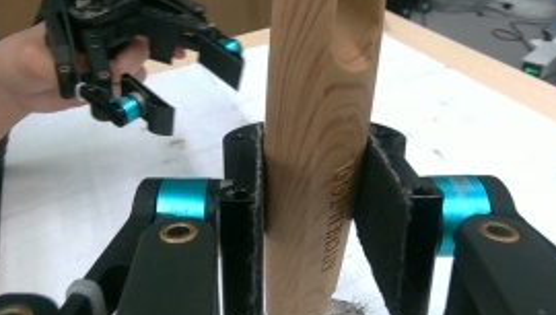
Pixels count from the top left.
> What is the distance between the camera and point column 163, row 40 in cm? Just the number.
31.4
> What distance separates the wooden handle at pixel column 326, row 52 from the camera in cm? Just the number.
8.2
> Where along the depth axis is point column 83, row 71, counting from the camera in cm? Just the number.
27.6
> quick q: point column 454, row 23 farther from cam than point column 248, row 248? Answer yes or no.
Yes
